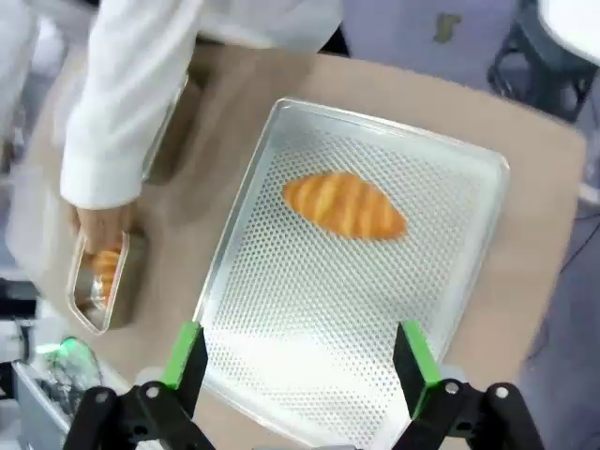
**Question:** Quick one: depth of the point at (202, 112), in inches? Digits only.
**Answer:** 19.5

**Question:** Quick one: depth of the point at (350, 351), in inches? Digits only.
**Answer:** 14.8

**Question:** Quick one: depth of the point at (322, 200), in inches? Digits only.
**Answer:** 14.0

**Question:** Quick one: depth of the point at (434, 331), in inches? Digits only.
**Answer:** 13.5

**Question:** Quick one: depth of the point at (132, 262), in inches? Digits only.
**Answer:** 18.5

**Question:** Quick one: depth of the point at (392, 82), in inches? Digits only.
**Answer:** 15.5

